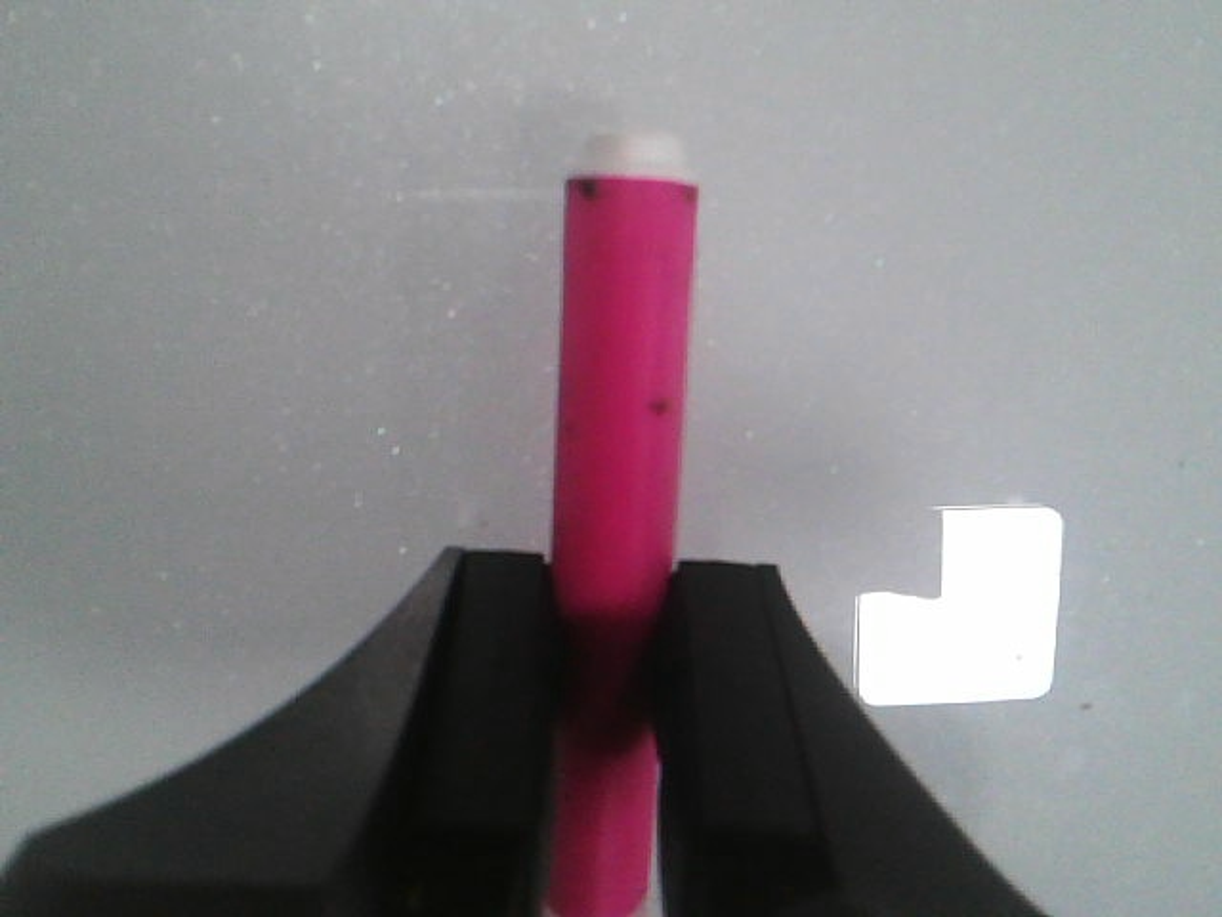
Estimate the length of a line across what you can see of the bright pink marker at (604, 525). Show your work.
True span ≈ 1.4 cm
Endpoints: (555, 524), (673, 528)
Span in pixels = √((673 − 555)² + (528 − 524)²) = 118 px
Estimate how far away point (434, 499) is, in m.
0.124
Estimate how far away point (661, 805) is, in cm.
10.1
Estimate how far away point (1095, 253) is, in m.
0.122
